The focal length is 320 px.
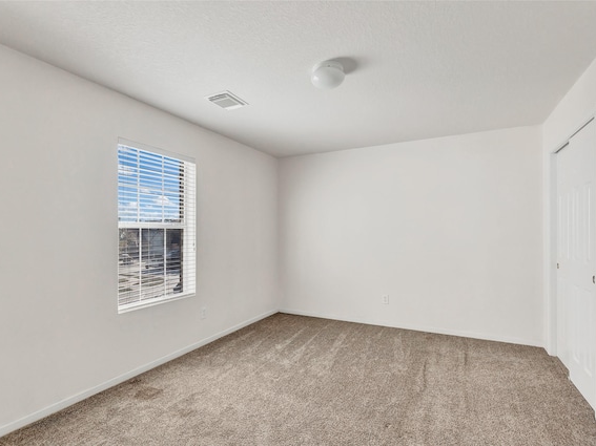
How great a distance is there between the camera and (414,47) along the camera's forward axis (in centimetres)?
212

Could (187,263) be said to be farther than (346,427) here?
Yes

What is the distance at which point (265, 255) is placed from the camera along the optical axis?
491cm

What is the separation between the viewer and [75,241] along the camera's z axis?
7.96 ft

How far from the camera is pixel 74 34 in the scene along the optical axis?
1.92 meters

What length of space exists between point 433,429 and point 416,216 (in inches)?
106

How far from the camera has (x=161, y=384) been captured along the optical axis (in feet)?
8.89

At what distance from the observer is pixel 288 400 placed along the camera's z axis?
249 cm

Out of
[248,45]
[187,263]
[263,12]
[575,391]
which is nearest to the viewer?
[263,12]

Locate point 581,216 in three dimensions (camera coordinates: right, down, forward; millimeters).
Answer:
(2300, -51, 2692)

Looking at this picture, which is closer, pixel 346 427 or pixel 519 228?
pixel 346 427

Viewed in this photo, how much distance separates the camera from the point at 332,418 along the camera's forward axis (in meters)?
2.27

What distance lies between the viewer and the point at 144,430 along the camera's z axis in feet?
6.84

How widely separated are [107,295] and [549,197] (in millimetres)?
4369

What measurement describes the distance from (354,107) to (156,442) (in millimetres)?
3090

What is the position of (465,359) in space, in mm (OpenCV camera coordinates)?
(1679, 1376, 3301)

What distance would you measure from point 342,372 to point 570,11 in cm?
300

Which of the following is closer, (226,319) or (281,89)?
(281,89)

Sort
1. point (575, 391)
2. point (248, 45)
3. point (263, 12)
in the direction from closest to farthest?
point (263, 12) < point (248, 45) < point (575, 391)

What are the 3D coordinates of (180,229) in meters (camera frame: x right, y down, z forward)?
(-1.28, 0.07, 3.46)

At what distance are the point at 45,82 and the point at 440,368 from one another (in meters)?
4.04

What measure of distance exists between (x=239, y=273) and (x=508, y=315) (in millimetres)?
3307

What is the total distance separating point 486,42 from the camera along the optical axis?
207cm
